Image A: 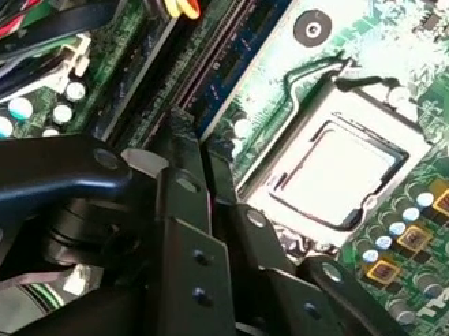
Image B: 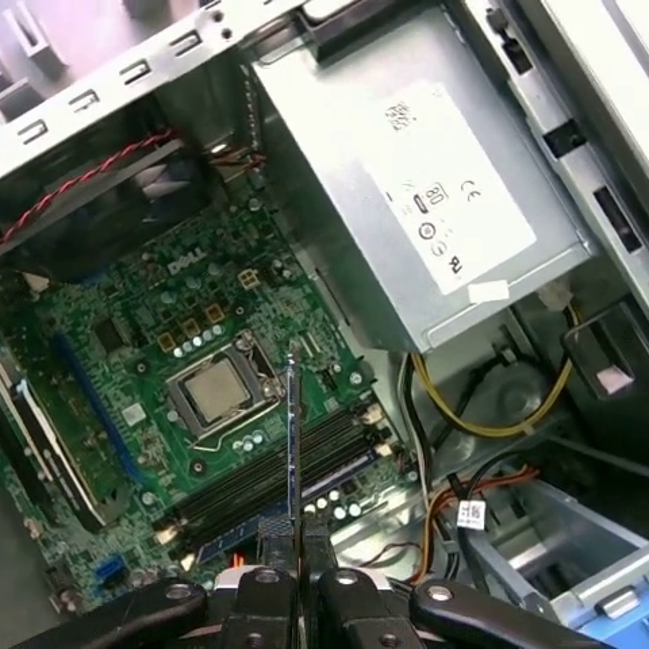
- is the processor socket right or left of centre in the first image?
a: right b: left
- a
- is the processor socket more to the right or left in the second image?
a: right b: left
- b
